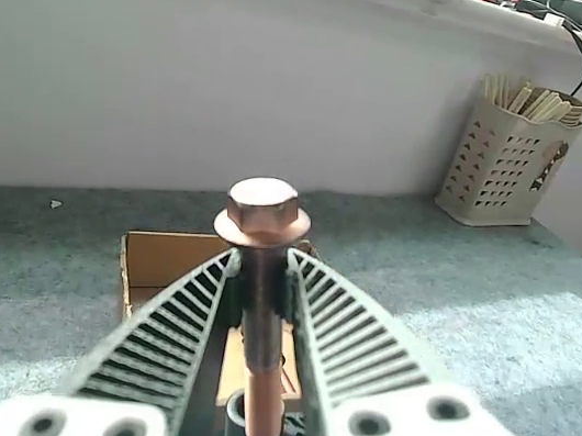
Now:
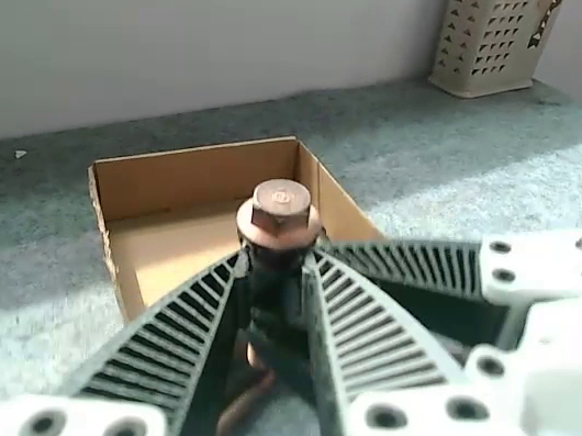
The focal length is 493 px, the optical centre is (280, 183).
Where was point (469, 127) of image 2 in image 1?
[466, 255]
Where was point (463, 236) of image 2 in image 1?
[447, 366]
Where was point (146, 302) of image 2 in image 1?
hidden
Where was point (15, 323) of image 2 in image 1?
[25, 377]
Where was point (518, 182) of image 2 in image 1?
[505, 320]
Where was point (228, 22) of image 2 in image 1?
[265, 121]
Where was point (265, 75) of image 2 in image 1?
[287, 170]
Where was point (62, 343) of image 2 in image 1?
hidden
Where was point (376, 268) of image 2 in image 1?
hidden
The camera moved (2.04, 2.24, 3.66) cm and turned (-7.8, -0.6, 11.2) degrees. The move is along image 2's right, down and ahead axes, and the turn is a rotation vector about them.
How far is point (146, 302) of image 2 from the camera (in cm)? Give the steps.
Same point in image 1: hidden, so can't triangulate
Depth by eye ≈ 29.9 cm
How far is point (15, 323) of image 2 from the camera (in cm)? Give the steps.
Same point in image 1: (25, 377)
Lens distortion: small
Corrected for the turn = (25, 377) rotated by (7.8, 0.6, -11.2) degrees = (77, 345)
Disparity in x = 77 − 15 = 62 px
Pixels from centre = 77 − 280 = -203 px
Depth = (focal length × move right − pixels from centre × move ahead) ÷ disparity = (493 × 2.04 − (-203) × 3.66) ÷ 62 = (1005.72 − (-742.98)) ÷ 62 = 1748.7 ÷ 62 = 28.2 cm
